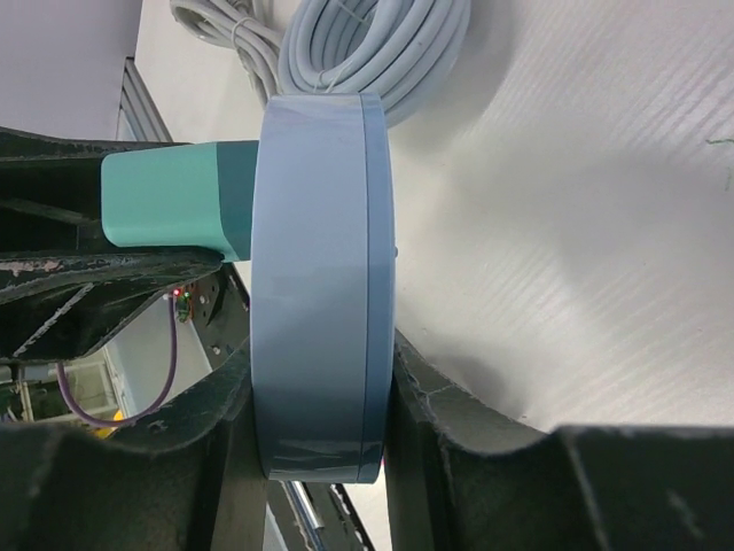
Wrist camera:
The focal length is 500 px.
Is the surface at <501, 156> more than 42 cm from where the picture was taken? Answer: No
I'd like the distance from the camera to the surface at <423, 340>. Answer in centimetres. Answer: 28.4 cm
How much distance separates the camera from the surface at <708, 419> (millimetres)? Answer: 182 mm
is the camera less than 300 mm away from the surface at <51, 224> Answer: Yes
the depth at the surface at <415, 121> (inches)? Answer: 10.7 in
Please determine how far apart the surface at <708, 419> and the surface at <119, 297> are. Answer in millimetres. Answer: 208 mm
